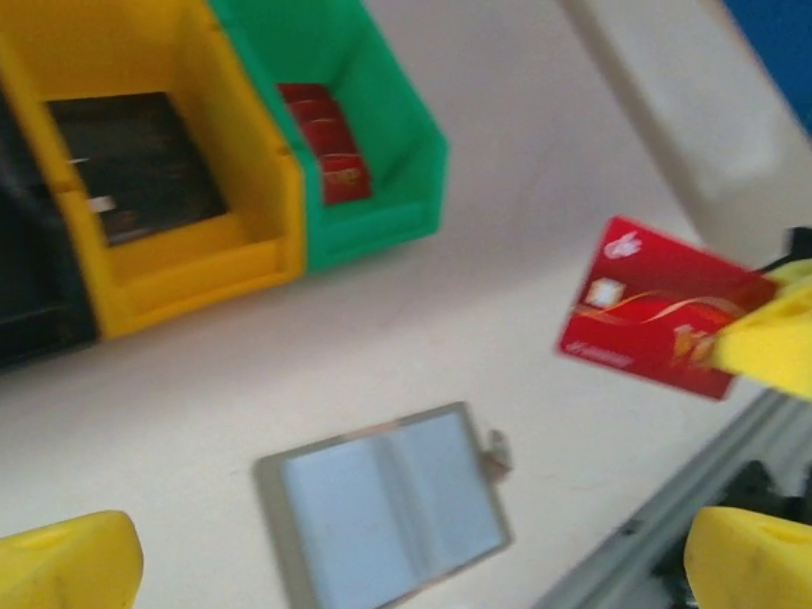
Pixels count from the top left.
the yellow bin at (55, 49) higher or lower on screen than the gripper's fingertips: Higher.
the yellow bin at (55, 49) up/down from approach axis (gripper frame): Up: 84mm.
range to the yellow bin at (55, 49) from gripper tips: 343mm.
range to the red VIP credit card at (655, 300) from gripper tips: 152mm.
